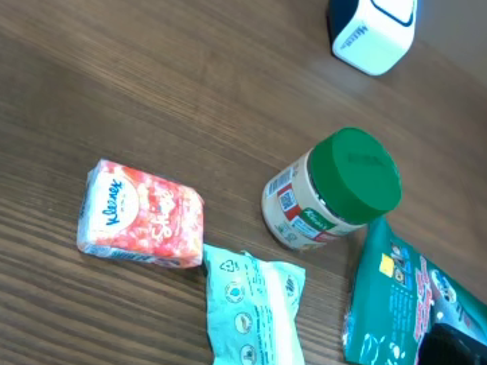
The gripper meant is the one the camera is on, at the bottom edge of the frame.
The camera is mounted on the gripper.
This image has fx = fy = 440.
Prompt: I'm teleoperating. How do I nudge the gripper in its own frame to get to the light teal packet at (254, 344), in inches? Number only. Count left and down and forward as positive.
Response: [-1.3, 4.5, 4.6]

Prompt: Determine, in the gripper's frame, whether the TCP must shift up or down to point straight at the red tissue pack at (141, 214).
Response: down

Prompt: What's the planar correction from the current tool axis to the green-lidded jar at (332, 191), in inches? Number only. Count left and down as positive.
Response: [-3.5, 2.1]

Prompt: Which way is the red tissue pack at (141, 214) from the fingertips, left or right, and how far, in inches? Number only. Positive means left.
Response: 1.3

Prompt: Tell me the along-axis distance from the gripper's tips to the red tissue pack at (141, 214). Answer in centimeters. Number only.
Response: 15.5

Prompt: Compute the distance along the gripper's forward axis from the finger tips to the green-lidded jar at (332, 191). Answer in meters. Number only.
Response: 0.188

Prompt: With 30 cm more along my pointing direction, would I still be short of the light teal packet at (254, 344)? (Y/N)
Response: N.

